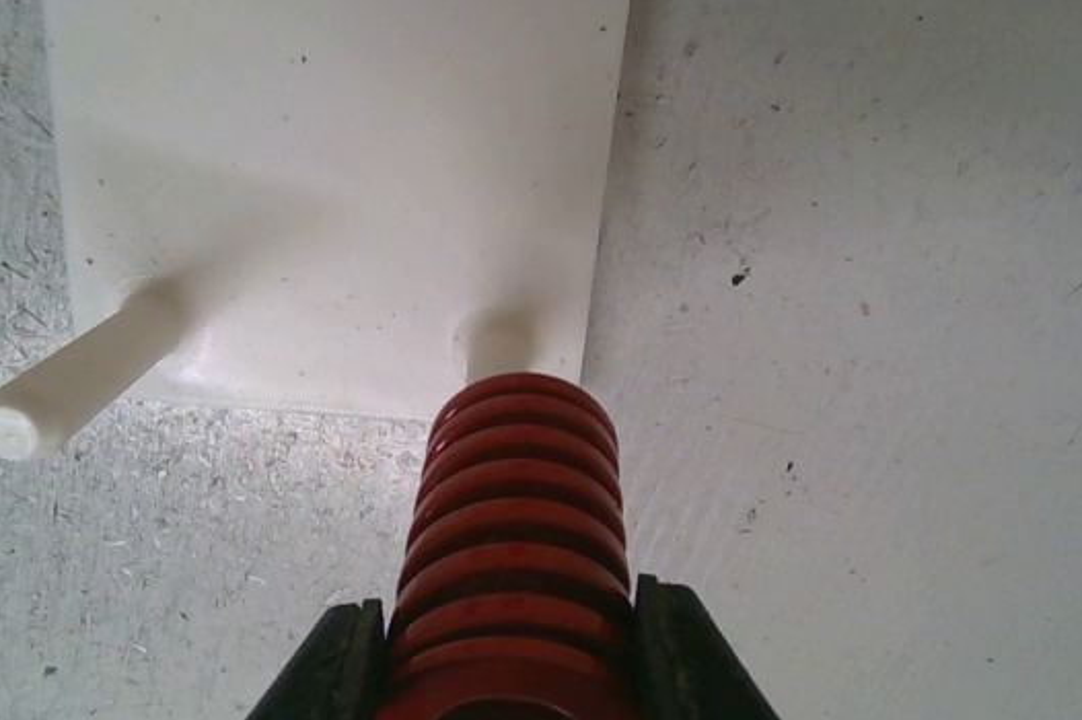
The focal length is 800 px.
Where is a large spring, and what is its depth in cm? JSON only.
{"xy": [548, 566], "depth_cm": 8.9}
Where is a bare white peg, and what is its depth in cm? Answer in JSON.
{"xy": [46, 406], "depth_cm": 13.1}
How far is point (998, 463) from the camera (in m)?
0.212
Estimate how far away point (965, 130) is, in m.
0.182
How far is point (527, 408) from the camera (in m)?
0.114
